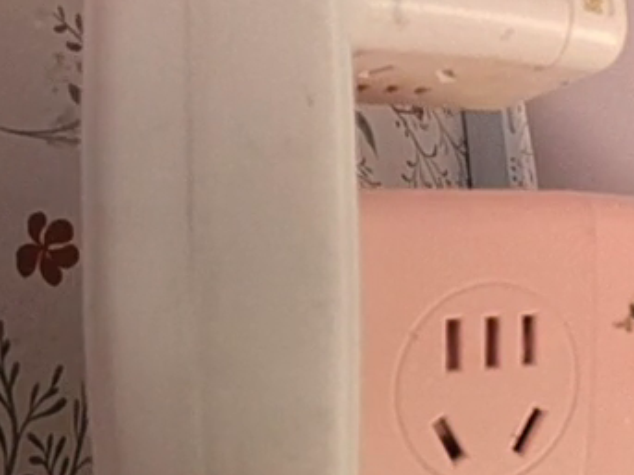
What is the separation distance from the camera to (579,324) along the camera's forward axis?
0.305ft

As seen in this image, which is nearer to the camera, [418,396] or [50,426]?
[418,396]

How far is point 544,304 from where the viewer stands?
0.092 metres

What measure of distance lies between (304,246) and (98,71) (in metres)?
0.029

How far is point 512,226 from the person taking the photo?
0.092 m

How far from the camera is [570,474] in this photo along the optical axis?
0.091 meters

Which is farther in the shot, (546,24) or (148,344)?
(546,24)

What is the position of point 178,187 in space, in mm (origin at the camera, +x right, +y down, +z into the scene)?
(-14, -5, 63)

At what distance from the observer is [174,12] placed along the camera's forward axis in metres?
0.064

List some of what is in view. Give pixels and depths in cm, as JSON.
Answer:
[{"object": "pink plug", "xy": [505, 385], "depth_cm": 8.9}]

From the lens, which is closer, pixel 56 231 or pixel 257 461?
pixel 257 461

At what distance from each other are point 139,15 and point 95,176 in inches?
0.72

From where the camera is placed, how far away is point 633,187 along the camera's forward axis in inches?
23.56

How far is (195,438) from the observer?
2.45 inches

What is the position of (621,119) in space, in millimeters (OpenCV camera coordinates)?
(316, -124, 595)

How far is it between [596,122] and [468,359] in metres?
0.603

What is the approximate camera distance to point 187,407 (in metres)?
0.062
